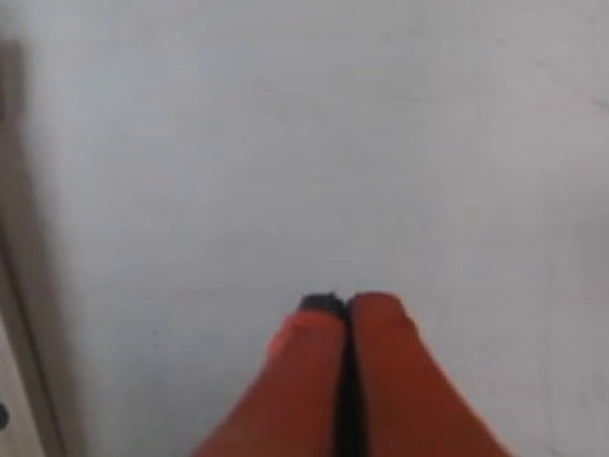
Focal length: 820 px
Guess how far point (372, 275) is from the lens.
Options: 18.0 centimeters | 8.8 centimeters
18.0 centimeters
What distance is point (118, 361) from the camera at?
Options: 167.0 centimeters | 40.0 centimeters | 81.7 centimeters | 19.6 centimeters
19.6 centimeters
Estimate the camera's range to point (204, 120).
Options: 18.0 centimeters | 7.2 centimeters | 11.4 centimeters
18.0 centimeters
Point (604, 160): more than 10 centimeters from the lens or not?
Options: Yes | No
Yes
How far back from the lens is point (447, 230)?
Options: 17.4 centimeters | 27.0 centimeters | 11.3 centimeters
17.4 centimeters
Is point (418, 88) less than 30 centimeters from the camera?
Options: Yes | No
Yes
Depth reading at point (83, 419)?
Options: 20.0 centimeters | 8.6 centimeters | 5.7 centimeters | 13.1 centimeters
20.0 centimeters
